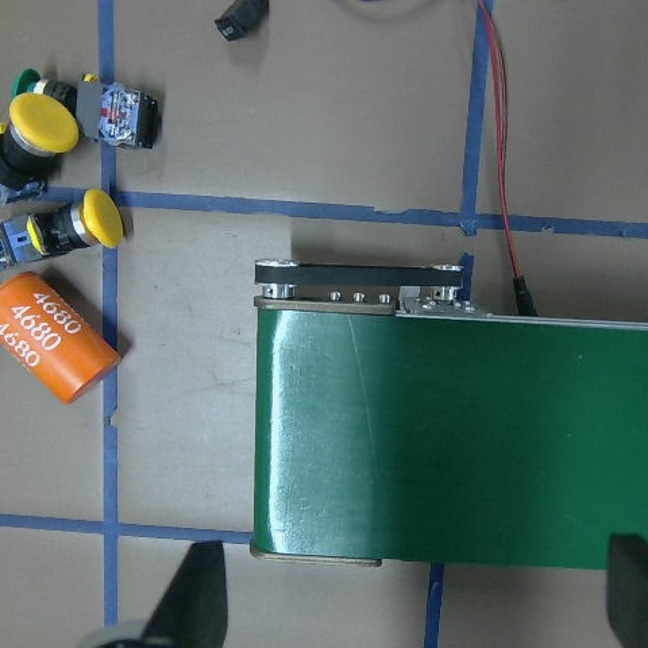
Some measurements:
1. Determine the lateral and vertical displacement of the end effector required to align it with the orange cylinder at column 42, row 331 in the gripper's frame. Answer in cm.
21.4 centimeters left, 2.8 centimeters up.
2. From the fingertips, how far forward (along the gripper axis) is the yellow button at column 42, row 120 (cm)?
Approx. 21.8 centimeters.
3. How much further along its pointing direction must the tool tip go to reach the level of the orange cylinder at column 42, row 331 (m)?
Approx. 0.233 meters.
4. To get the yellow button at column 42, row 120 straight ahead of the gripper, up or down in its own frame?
Up.
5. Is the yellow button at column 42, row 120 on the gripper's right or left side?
Left.
